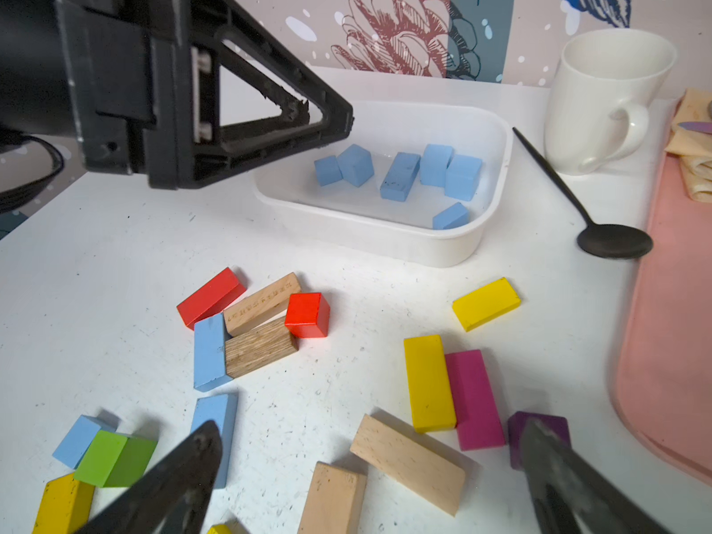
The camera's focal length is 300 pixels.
Q1. What's the 3D distance the spot at pixel x=435, y=159 to the spot at pixel x=16, y=83? Reply in plain English.
A1. Estimated: 29.7 cm.

Q2. How far is the spot at pixel x=87, y=267 to the spot at pixel x=590, y=114? Reply in plain English.
A2. ~57.0 cm

Q3. Where along the depth axis is the spot at pixel x=435, y=159, counting from the camera? Reply in plain English.
A3. Its depth is about 31.9 cm.

Q4. Could you estimate how far the spot at pixel x=512, y=55 is from the camera? Reply in plain English.
A4. Depth: 41.6 cm.

Q5. What's the front-to-back distance from the spot at pixel x=625, y=367 to the spot at pixel x=590, y=114, relative to the camera? Reply in plain English.
A5. It's 4.5 cm deeper.

Q6. Which is at less depth: the spot at pixel x=87, y=267 or the spot at pixel x=16, y=83? Reply in plain English.
A6. The spot at pixel x=16, y=83 is closer.

Q7. How far is the spot at pixel x=433, y=75 from me, looking through this camera? Reply in plain English.
A7. Around 49.1 cm.

